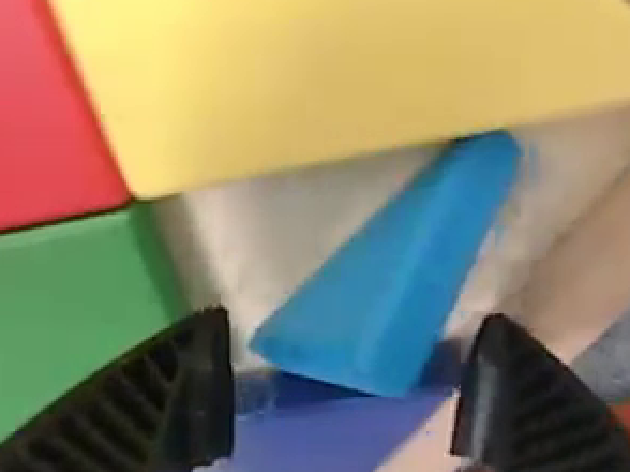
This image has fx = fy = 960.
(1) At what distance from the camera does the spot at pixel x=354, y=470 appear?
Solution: The picture puts the spot at pixel x=354, y=470 at a depth of 5.6 inches.
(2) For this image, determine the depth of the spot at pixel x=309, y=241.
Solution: The distance between the lens and the spot at pixel x=309, y=241 is 5.1 inches.
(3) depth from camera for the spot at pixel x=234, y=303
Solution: The z-distance from the camera to the spot at pixel x=234, y=303 is 5.3 inches.
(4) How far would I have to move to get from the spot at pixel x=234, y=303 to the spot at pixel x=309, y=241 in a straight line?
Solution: The spot at pixel x=309, y=241 lies at a distance from the spot at pixel x=234, y=303 of about 0.6 inches.
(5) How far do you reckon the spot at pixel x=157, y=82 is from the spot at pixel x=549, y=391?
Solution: Measured point to point, the spot at pixel x=157, y=82 and the spot at pixel x=549, y=391 are 2.2 inches apart.
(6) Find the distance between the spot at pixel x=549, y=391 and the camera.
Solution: The spot at pixel x=549, y=391 sits 4.3 inches from the camera.
